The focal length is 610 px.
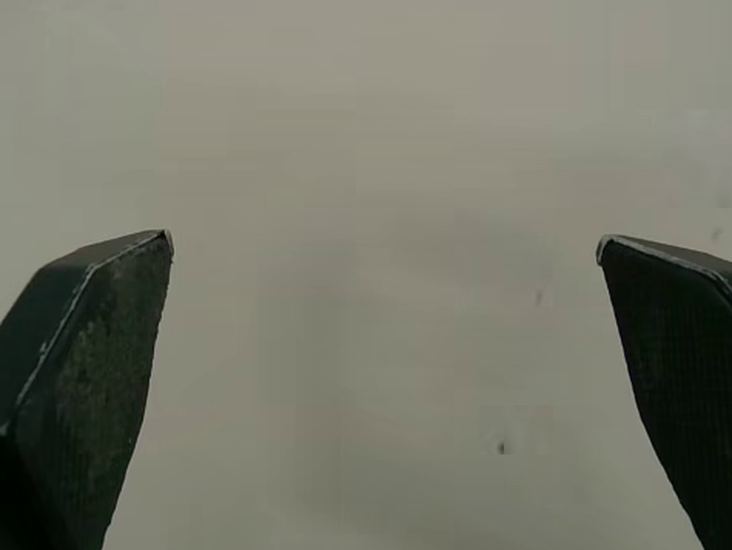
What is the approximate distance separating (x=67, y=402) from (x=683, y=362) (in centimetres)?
7.3

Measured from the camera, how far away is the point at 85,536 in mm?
66

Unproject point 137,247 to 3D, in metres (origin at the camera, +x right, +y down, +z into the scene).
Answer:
(-0.032, -0.004, 0.084)

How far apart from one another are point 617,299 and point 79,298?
0.077 metres

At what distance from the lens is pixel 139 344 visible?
0.083 m

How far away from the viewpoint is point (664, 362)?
81 millimetres

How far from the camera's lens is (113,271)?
74mm

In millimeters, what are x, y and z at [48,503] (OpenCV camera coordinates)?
(-32, 23, 59)

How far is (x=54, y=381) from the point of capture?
0.060 metres

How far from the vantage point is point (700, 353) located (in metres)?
0.074

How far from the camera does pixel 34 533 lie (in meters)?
0.060

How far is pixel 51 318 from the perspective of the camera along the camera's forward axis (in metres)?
0.063

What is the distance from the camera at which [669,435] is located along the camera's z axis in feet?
0.262

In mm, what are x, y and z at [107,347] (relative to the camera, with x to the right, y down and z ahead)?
(-31, 9, 72)
